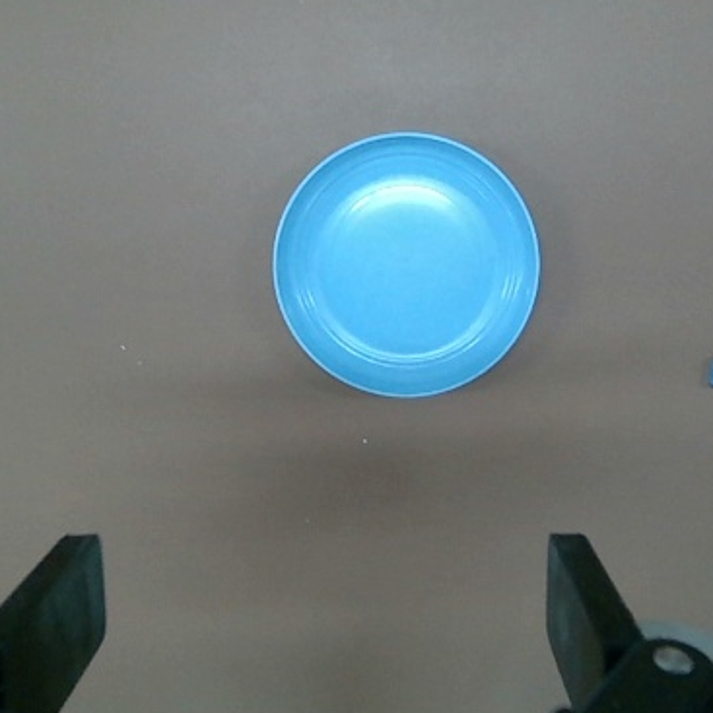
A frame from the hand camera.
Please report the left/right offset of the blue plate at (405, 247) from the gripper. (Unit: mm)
right: 32 mm
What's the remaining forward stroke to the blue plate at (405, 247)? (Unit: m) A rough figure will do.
about 0.42 m
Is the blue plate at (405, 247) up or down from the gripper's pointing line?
up
